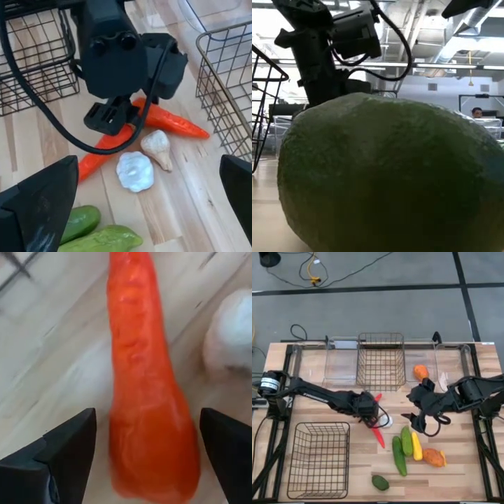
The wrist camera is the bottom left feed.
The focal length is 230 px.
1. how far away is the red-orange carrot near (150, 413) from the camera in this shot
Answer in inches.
It's roughly 3.6 inches from the lens.
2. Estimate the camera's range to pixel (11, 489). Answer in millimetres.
44 millimetres from the camera.
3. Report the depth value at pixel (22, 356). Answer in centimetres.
That's 12.4 centimetres.
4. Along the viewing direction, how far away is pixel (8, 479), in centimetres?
Estimated at 4.2 centimetres.
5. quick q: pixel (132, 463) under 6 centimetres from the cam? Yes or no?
no
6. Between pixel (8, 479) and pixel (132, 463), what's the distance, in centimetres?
~5.6 centimetres
